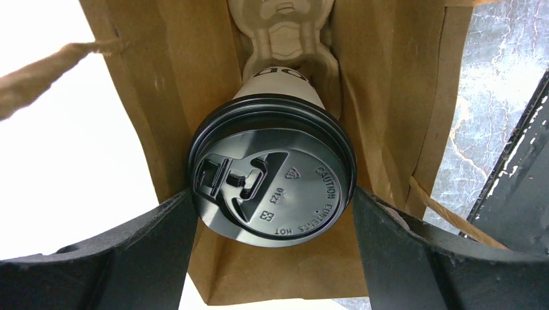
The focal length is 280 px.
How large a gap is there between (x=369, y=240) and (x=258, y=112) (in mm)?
73

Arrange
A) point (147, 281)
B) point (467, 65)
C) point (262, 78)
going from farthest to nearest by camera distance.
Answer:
point (467, 65)
point (262, 78)
point (147, 281)

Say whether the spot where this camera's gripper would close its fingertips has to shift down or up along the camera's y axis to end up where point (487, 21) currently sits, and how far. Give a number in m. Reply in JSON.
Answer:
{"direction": "up", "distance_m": 0.139}

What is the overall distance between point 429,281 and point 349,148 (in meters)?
0.07

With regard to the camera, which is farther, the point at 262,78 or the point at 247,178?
the point at 262,78

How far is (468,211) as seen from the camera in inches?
13.54

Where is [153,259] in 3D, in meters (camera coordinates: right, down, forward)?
(-0.041, 0.034, 0.090)

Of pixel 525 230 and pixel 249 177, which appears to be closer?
pixel 249 177

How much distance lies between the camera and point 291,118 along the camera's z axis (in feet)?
0.41

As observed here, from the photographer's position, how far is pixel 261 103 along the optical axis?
0.12 metres

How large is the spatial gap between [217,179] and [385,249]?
0.08 metres

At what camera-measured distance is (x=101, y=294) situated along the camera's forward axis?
0.07 m

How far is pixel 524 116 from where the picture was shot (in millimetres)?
267

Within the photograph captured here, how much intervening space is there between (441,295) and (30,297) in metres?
0.09

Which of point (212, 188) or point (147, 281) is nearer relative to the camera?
point (147, 281)

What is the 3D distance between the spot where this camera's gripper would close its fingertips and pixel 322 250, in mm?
71

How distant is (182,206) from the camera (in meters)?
0.12

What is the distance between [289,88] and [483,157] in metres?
0.27

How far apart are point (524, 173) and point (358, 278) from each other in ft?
0.79

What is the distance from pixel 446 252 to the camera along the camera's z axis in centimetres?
6.5

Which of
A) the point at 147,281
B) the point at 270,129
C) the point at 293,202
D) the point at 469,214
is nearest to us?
the point at 147,281

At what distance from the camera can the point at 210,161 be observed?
0.13 metres

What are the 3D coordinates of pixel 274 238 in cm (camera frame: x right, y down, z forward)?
(-0.2, 4.5, 15.2)

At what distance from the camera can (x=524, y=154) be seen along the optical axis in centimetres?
28.2

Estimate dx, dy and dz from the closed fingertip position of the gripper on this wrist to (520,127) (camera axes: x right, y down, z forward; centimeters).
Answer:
(24.0, -4.7, 12.3)

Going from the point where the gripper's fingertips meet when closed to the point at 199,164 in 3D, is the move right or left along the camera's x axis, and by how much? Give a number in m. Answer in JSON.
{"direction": "left", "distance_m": 0.034}

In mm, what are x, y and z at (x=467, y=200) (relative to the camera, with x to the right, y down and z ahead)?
(230, 54, 337)
